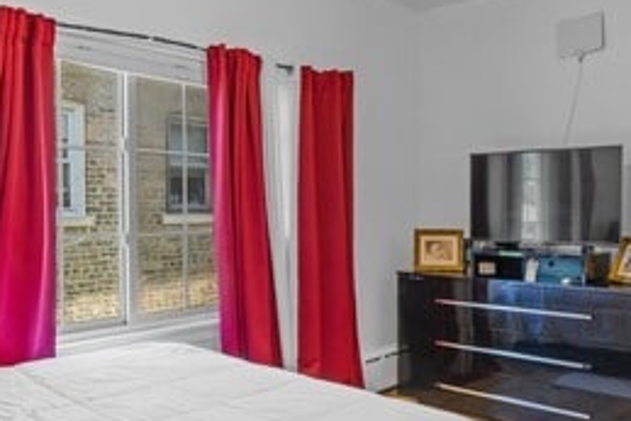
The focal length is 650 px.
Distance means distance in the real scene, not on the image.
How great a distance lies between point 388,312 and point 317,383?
7.07ft

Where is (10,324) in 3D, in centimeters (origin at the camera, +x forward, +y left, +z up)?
(242, 106, -41)

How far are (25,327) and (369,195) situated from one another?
2.05 m

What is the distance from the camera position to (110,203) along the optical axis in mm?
3019

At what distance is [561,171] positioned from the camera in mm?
3270

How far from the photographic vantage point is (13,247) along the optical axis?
2423 millimetres

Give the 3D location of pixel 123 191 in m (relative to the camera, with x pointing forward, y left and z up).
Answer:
(3.05, 0.85, 0.08)

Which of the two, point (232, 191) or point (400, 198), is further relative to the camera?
point (400, 198)

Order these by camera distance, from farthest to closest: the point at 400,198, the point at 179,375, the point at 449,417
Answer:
the point at 400,198, the point at 179,375, the point at 449,417

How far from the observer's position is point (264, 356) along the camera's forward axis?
3088 mm

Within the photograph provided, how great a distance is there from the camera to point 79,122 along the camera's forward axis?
9.55 feet

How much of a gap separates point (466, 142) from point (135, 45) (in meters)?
2.09

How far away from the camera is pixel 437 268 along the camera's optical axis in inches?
147

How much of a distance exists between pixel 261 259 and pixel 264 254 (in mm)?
28

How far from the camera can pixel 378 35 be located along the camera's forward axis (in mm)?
4000

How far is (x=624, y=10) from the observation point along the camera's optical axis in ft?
10.9

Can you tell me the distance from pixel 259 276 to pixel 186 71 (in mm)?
1007

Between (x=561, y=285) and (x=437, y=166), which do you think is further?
(x=437, y=166)

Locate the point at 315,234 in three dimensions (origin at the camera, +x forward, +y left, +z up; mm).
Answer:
(3391, -21, -130)

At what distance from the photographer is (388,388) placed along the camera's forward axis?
157 inches

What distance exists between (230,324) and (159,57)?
1.25 meters

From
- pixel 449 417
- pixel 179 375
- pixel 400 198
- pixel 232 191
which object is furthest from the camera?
pixel 400 198

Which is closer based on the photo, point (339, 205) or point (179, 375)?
point (179, 375)
